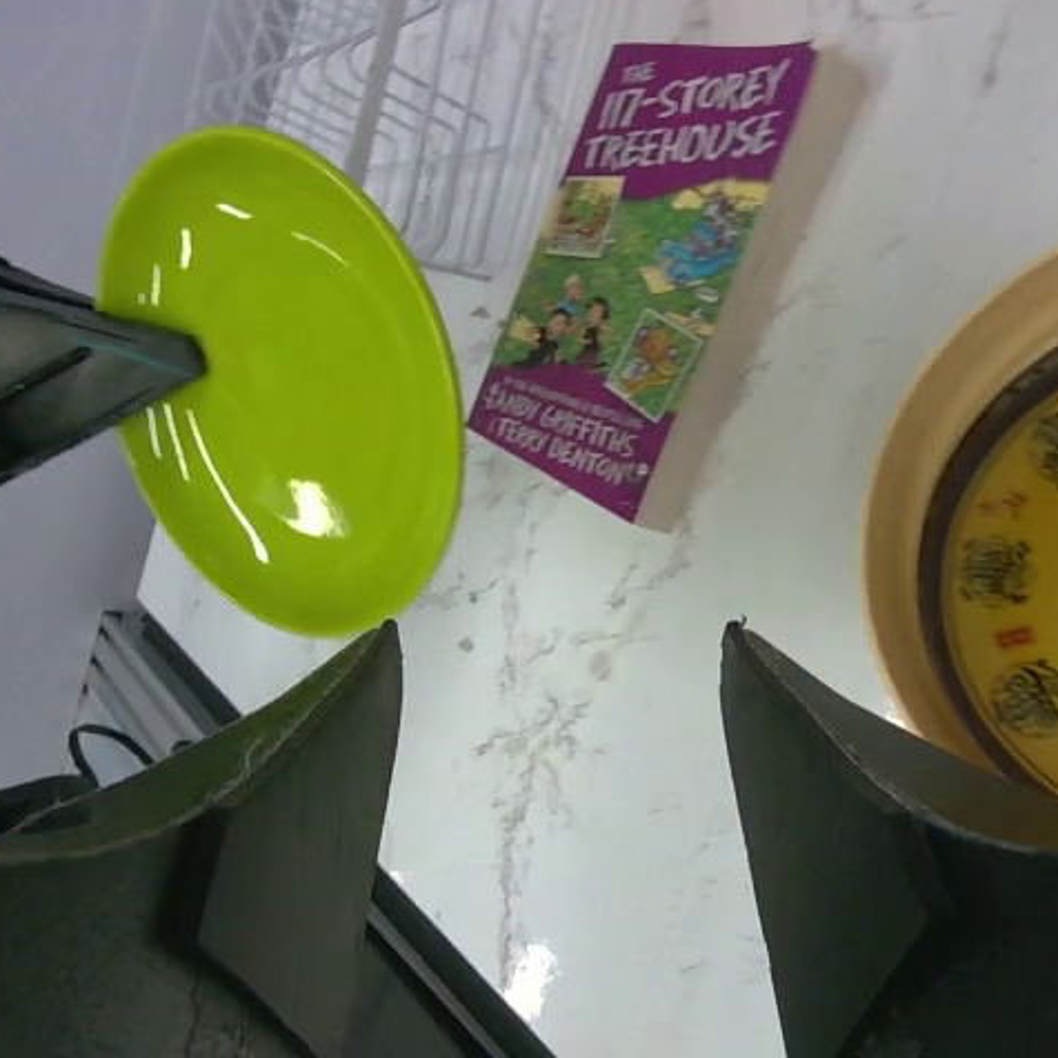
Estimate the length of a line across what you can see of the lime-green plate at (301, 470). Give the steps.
Physical size ≈ 15.0 cm
Opposite edges: (238, 128), (330, 633)
Size in the image = √((330 - 238)² + (633 - 128)²) = 513 px
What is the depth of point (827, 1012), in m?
0.089
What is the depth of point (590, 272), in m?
0.397
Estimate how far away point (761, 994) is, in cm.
32.3
